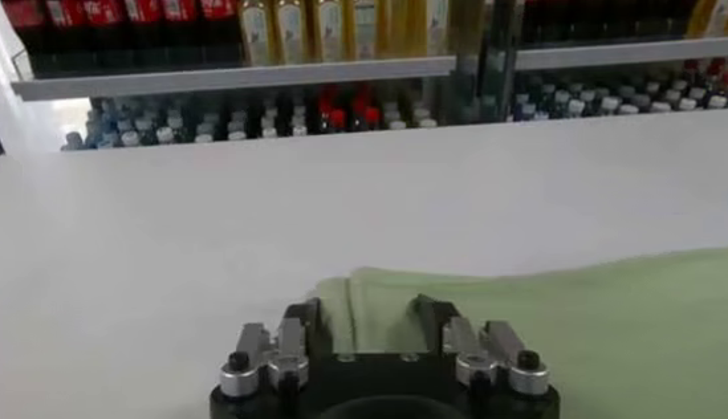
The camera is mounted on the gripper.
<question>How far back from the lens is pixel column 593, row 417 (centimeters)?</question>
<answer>18.3 cm</answer>
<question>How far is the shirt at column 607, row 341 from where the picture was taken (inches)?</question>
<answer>8.5 in</answer>
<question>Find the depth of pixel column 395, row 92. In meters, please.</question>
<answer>1.141 m</answer>
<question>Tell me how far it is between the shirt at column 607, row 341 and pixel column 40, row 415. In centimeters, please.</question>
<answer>26.1 cm</answer>
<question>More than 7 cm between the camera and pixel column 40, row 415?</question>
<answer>Yep</answer>
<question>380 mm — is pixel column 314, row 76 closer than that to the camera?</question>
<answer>Nope</answer>
